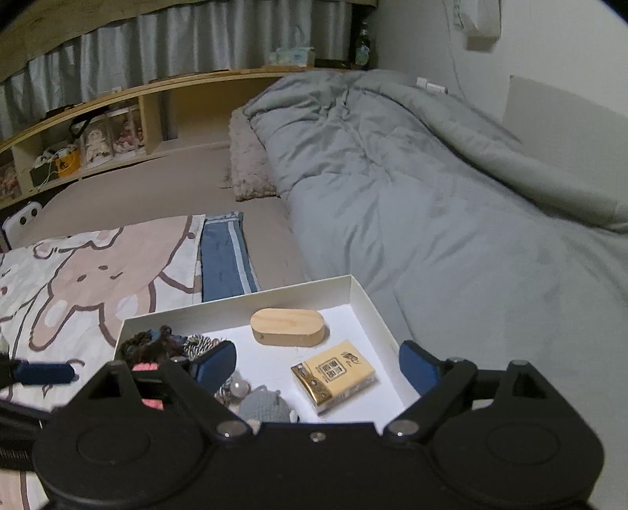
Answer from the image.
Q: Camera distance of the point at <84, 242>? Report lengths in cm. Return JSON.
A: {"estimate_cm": 51.1}
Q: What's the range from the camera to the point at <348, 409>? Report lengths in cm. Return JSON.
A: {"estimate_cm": 28.4}
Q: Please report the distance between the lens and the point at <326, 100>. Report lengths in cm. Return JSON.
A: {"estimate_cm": 68.1}
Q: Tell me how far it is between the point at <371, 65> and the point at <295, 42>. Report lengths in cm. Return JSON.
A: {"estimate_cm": 37.4}
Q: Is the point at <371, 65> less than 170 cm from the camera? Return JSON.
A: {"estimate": true}
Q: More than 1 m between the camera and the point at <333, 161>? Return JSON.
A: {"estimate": false}
